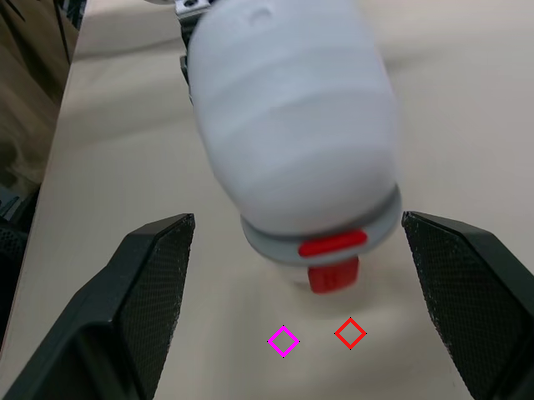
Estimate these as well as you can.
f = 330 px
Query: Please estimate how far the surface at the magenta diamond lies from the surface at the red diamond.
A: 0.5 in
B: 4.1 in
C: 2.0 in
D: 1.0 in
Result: D
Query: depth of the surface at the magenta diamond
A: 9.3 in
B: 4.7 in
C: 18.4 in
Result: B
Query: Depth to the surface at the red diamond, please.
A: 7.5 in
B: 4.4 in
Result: B
